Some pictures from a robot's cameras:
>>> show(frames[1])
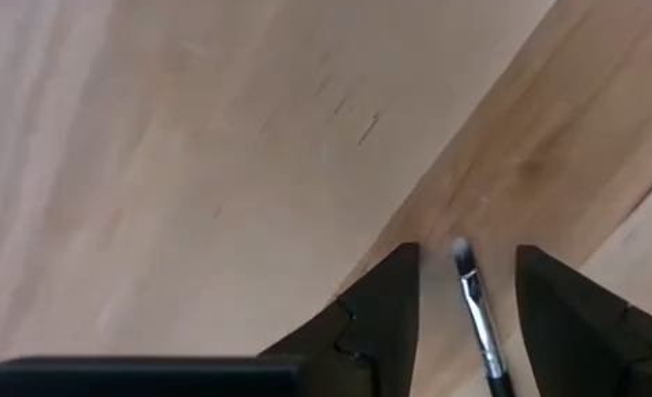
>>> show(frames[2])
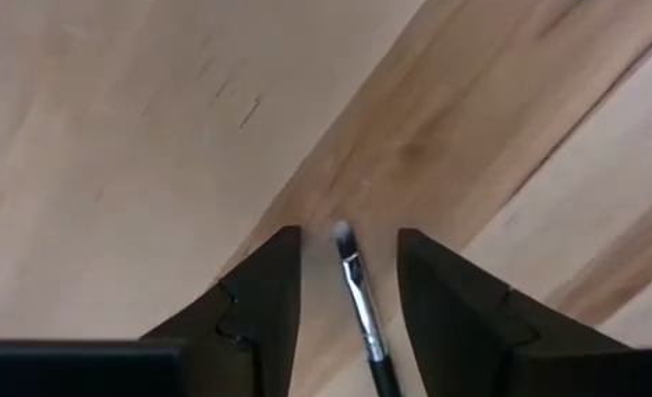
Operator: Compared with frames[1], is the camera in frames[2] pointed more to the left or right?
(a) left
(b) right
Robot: b
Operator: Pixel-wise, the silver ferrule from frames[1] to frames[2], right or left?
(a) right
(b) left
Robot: b
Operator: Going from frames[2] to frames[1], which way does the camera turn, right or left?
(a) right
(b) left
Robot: b
